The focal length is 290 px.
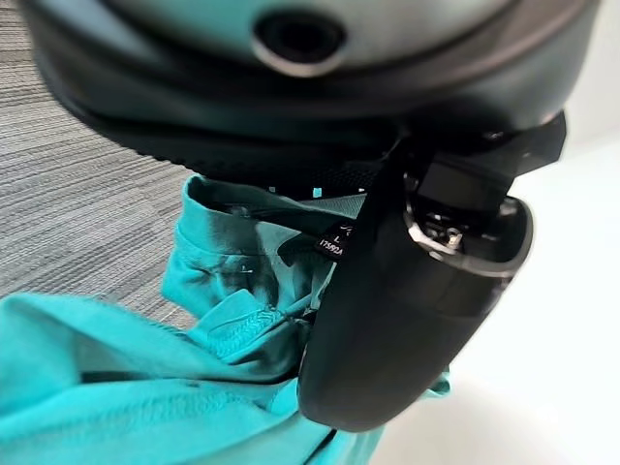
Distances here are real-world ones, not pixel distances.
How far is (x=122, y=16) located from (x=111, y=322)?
3.22 inches

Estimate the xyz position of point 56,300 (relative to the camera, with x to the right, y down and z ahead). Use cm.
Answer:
(-8.0, 1.7, 8.7)

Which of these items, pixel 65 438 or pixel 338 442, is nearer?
pixel 65 438

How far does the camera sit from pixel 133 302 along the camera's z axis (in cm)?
54.5

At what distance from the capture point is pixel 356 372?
0.064 meters

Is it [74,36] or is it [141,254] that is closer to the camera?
[74,36]

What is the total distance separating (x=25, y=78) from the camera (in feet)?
1.682

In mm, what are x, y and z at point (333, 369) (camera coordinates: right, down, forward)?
(2, 28, 66)

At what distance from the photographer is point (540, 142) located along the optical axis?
6.1 cm

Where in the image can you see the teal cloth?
(223,291)

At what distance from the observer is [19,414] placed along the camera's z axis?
7.4 cm

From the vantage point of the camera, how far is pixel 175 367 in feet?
0.296

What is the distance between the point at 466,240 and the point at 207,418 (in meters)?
0.087

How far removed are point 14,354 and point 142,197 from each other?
1.993 ft

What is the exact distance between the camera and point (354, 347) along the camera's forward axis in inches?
2.42

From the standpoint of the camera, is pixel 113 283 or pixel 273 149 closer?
pixel 273 149

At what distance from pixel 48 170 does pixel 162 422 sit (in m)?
0.631

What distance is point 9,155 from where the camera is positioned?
47.4cm
